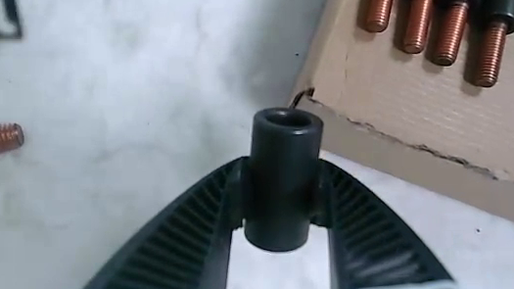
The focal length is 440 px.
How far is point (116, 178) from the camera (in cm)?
16.6
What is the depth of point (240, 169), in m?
0.12
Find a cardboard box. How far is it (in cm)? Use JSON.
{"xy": [422, 154], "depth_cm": 14.6}
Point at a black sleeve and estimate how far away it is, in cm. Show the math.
Position in the image: (278, 214)
Endpoints: (276, 251), (285, 107)
Size in pixels = √((285 - 276)² + (251 - 107)²) = 144 px
Physical size ≈ 4.2 cm
Depth = focal length · physical size / size in pixels = 440 · 4.2 / 144 = 12.8 cm
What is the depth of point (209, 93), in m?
0.18
